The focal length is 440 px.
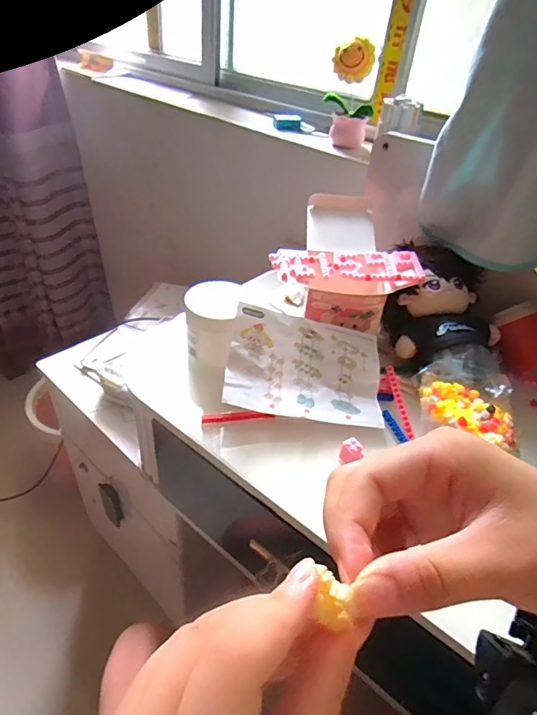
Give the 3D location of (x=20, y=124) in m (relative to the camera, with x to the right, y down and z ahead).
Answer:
(-0.577, -0.542, 1.022)

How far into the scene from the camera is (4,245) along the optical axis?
1.203 meters

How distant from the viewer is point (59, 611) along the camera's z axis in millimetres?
996

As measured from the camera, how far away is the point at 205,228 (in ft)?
3.288

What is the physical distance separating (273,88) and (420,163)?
0.456 m

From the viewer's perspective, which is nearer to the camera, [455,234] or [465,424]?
[465,424]

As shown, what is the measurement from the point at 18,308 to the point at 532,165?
4.424 ft

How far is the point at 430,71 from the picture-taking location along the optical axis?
1.159 m

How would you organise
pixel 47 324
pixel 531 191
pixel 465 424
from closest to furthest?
pixel 465 424, pixel 531 191, pixel 47 324

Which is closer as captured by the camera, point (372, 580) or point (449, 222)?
point (372, 580)

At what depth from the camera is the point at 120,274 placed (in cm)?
130.2

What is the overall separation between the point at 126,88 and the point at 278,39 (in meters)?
0.343

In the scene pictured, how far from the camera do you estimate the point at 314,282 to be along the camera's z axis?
50.1 centimetres

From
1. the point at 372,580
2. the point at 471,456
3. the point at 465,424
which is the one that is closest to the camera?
the point at 372,580

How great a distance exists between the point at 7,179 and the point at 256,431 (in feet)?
3.449

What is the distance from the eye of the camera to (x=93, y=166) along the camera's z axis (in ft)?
3.704

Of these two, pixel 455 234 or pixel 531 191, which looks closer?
pixel 531 191

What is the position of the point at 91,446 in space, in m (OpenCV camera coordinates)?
(-0.303, 0.152, 0.749)

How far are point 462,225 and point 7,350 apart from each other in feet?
4.612

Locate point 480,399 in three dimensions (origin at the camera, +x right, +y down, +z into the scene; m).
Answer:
(0.210, 0.041, 0.436)

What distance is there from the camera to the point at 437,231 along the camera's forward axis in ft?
1.854

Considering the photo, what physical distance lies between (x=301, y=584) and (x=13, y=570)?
118.0 centimetres

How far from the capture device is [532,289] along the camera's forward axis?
0.528 meters
